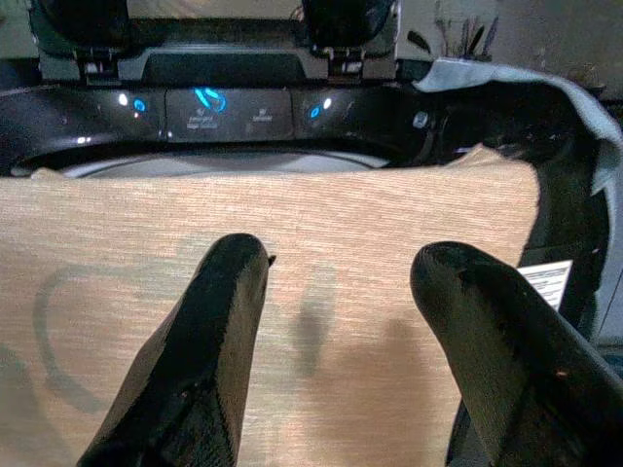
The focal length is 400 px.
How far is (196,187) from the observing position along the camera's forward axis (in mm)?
192

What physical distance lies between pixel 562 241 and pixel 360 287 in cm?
12.7

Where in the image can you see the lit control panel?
(209, 102)

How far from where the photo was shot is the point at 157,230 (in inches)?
7.68

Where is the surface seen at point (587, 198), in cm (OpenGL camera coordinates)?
(16.4, 1.8, -23.3)

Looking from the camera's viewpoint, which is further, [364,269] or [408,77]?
[408,77]

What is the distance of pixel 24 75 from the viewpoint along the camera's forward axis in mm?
506

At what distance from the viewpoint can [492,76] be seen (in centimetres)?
32.5

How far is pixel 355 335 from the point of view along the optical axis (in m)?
0.228

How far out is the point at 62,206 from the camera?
0.188 metres

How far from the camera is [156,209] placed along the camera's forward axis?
7.58 inches

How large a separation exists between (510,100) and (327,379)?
235 millimetres

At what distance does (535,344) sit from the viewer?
2.43 inches

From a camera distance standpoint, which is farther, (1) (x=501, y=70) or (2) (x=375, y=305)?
(1) (x=501, y=70)

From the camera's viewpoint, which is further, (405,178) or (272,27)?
(272,27)

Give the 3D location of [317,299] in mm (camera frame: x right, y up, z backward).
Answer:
(3, -39, -217)

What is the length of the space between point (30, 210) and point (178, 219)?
0.069 m

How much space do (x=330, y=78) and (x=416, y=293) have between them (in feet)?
1.721
